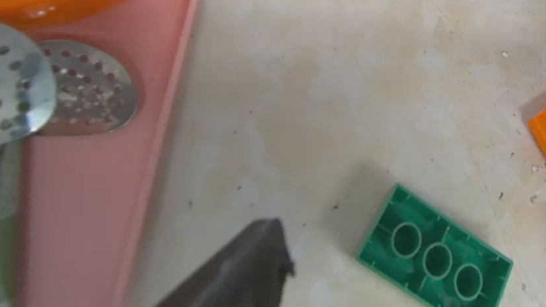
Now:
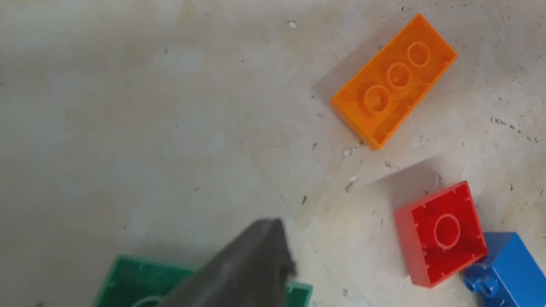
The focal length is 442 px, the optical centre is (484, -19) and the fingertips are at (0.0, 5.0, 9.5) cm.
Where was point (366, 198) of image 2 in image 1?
[545, 212]
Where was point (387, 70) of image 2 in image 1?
out of view
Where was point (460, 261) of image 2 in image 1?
out of view
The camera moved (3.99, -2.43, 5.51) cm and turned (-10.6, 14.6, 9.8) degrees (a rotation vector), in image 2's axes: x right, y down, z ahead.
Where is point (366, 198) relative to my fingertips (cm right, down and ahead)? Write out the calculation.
Match in image 1: (545, 212)
Lens distortion: small
Corrected for the turn = (545, 212) rotated by (10.6, -14.6, -9.8) degrees = (460, 111)
Parallax in x = 460 - 366 = 94 px
Pixels from centre = 460 - 484 = -24 px
Depth = (focal length * move right - pixels from centre * move ahead) / parallax = (442 * 3.99 - (-24) * 5.51) / 94 = (1763.58 - (-132.24)) / 94 = 1895.82 / 94 = 20.2 cm
Right of the camera ~ -5.4 cm
Down from the camera ~ 9.2 cm
From the fingertips = (right, down, depth) - fingertips = (-5.4, 9.2, 20.2) - (0.0, 5.0, 9.5) = (-5.4, 4.2, 10.7) cm
Between the fingers? no
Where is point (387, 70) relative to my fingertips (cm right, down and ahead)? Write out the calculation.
Match in image 1: out of view, so can't triangulate
Estimated depth ~ 21.9 cm
Right of the camera ~ -4.8 cm
Down from the camera ~ 4.1 cm
From the fingertips = (right, down, depth) - fingertips = (-4.8, 4.1, 21.9) - (0.0, 5.0, 9.5) = (-4.8, -0.9, 12.4) cm
Between the fingers? no
